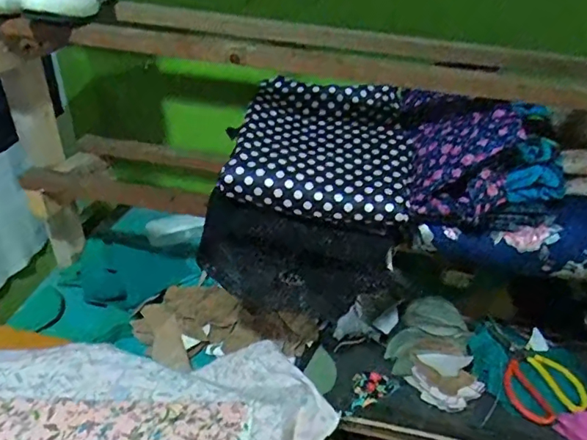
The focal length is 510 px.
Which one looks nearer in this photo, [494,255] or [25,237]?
[494,255]

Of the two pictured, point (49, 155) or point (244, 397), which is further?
point (49, 155)

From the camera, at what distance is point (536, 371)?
0.810 meters

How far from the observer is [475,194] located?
0.628 metres

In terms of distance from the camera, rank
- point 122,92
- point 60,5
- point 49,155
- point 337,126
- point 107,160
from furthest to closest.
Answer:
point 122,92 > point 107,160 > point 49,155 > point 337,126 > point 60,5

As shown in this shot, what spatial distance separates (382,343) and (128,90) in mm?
740

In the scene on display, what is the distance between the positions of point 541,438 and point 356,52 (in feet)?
2.010

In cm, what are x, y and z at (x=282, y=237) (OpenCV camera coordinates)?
(-1.4, 2.3, 65.6)

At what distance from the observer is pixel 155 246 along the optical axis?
1.096 meters

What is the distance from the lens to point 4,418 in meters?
0.631

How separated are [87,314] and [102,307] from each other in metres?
0.030

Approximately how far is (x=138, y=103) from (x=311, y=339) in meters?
0.638

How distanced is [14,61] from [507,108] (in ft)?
2.229

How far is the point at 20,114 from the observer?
0.823 metres

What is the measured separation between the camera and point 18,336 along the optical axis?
751mm

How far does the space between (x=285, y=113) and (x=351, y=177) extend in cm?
16.7

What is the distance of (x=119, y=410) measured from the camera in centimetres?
64.9

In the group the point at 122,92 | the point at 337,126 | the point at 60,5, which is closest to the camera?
the point at 60,5

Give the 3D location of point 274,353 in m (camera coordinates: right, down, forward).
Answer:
(-0.028, 0.199, 0.766)

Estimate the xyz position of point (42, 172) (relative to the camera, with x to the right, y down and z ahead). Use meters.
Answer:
(-0.400, -0.076, 0.823)

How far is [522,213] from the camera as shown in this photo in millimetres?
641

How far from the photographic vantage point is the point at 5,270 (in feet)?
3.077

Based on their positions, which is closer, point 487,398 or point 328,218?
point 328,218
